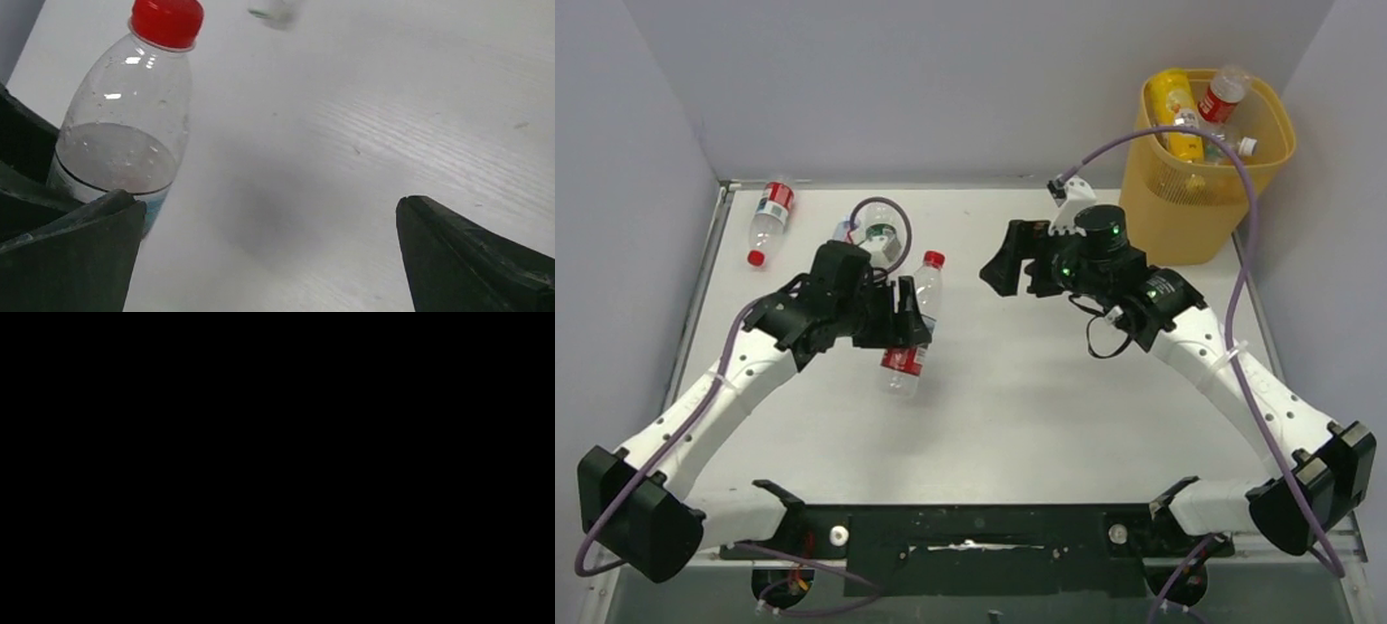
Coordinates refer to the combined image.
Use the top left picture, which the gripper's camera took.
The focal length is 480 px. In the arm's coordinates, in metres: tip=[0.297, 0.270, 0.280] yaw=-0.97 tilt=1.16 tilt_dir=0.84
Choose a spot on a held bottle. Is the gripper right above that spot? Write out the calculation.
Held bottle: at (131, 114)
Spot straight below the gripper: (430, 232)
Offset right in the image ~ -0.096 m
Offset up in the image ~ 0.049 m
Image right, in the arm's axes = (cos(yaw), sin(yaw)) = (cos(-0.97), sin(-0.97)) = (0.565, -0.825)
Image up, in the arm's axes = (-sin(yaw), cos(yaw)) = (0.825, 0.565)
Move = offset right * image right + offset up * image up = -0.096 * (0.565, -0.825) + 0.049 * (0.825, 0.565) = (-0.014, 0.107) m
Target = tip + move = (0.297, 0.270) + (-0.014, 0.107) = (0.283, 0.377) m
Length of the move = sqrt((-0.014)**2 + 0.107**2) = 0.108 m
Lined up (within 0.02 m)? 0.108 >= 0.02, so no
